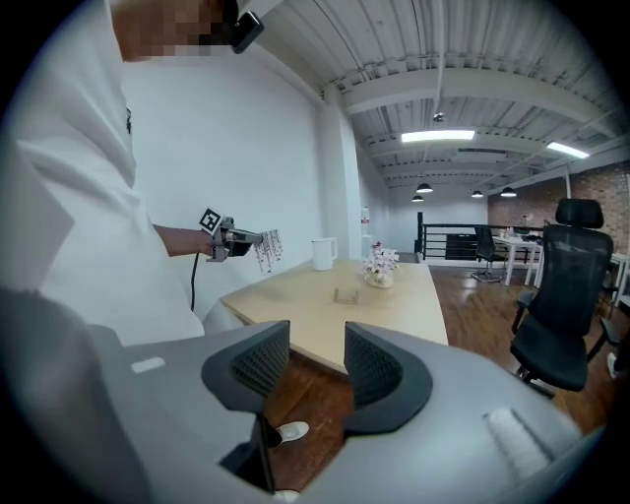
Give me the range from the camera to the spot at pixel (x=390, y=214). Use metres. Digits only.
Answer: 5.078
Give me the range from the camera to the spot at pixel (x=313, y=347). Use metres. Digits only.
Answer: 0.388
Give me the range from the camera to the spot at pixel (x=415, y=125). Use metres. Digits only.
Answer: 2.051
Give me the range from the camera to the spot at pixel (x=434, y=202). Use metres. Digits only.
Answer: 4.243
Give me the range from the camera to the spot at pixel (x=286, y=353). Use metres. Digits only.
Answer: 0.102
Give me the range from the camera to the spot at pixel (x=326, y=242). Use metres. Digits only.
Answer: 1.053
